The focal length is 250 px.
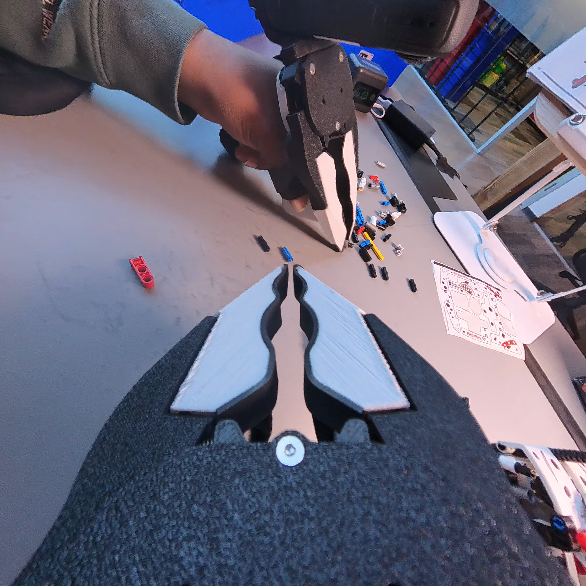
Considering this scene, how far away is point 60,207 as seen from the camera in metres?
0.170

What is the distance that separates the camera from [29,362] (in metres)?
0.130

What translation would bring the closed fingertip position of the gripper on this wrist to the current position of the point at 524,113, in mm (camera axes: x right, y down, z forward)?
(2714, -2091, 2730)

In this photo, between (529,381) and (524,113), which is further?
(524,113)

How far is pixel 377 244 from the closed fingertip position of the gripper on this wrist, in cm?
18.5

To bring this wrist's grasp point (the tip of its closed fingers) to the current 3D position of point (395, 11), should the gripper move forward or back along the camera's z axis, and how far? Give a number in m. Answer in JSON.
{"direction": "back", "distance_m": 0.032}

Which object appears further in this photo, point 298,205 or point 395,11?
point 298,205

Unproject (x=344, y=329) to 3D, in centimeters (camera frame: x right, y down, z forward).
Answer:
(1.9, 1.3, 8.9)

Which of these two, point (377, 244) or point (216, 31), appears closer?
point (377, 244)

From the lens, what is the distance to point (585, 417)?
0.315 m

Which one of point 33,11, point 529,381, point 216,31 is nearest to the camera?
point 33,11

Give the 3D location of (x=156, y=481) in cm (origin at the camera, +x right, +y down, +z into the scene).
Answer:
(-2.6, 3.6, 4.7)

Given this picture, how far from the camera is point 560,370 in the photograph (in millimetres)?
341

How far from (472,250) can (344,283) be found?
10.91 inches

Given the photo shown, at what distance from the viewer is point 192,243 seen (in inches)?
7.87

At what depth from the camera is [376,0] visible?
0.399 feet

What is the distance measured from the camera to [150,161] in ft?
0.717

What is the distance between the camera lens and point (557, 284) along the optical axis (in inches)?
91.57

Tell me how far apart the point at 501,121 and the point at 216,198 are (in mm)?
5931

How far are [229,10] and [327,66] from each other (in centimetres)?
28.8

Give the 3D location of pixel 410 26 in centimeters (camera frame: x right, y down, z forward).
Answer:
(5.8, -13.2, 12.2)

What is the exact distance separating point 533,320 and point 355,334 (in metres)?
0.440

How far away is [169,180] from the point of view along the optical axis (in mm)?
218

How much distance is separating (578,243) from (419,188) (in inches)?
164.09

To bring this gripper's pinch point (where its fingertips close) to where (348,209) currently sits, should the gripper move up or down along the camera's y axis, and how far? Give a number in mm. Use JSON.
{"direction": "up", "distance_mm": 70}

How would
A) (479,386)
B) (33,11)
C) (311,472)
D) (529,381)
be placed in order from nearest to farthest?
(311,472)
(33,11)
(479,386)
(529,381)

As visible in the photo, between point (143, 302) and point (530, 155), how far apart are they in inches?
109.37
